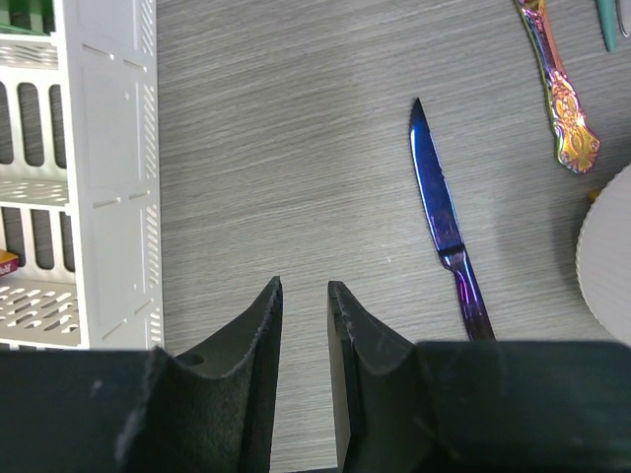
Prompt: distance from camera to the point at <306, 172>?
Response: About 27.0 cm from the camera.

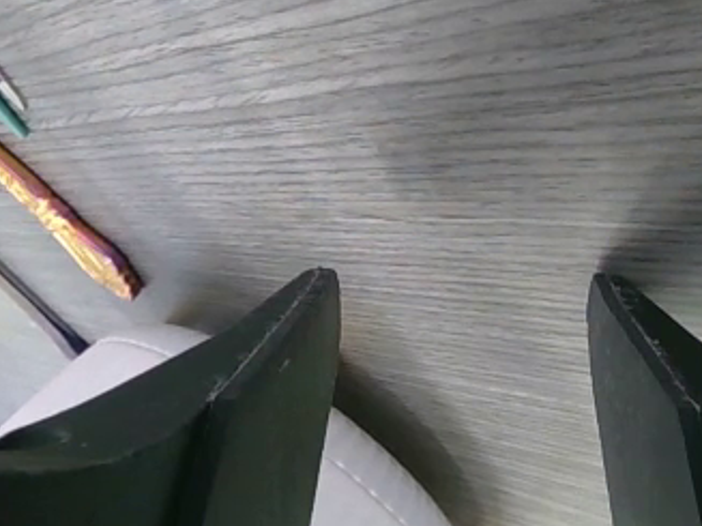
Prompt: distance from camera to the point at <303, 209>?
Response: About 19.1 cm from the camera.

